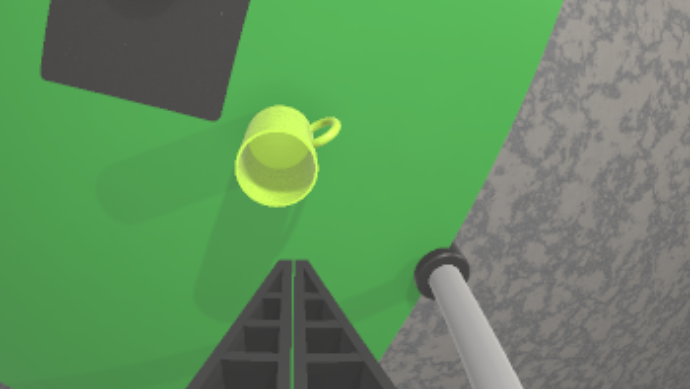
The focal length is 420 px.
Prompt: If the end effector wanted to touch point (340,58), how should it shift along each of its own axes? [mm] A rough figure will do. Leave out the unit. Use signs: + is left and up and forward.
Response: (-55, 41, 412)

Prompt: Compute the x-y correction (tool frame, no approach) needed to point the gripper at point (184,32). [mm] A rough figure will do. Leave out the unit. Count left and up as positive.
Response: (141, 78)

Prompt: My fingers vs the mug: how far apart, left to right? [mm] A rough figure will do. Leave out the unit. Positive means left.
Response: 21

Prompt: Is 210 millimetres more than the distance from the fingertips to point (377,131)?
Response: no

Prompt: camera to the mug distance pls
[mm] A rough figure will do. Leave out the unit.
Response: 553

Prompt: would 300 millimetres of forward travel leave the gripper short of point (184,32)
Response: yes

